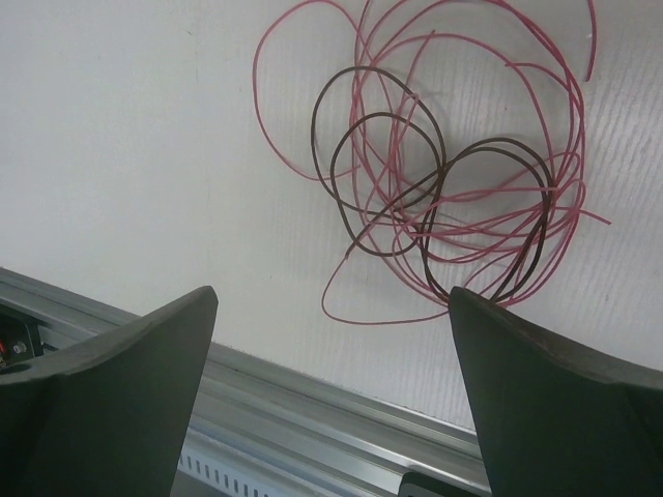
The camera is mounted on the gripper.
[request] Point column 41, row 83 vs point column 516, row 377: how much deeper into the scene is the first (centimetres)? Reply in plain English.
[reply] Roughly 22.6 cm farther from the camera.
[request] Measure the straight-line distance from point column 396, row 194 to point column 516, row 377. Answer in centimetres. Reply in plain English.
[reply] I get 14.7 cm.
[request] Give me the depth of point column 534, row 138. Answer in centimetres. Reply in plain English.
[reply] I'd estimate 19.2 cm.
[request] In this picture, how far from the camera is point column 639, row 114 (centimetres)? Reply in plain English.
[reply] It's roughly 17.3 cm from the lens.
[request] Tell me the distance from the viewpoint to point column 50, row 135. Answer in centimetres. Reply in plain English.
[reply] Roughly 33.5 cm from the viewpoint.
[request] What's the depth to point column 396, row 194 (centimetres)? Reply in plain English.
[reply] 22.8 cm, roughly.
[request] I want to know how far point column 70, row 472 is from the camera. Answer in centimetres. Reply in plain English.
[reply] Approximately 7.2 cm.
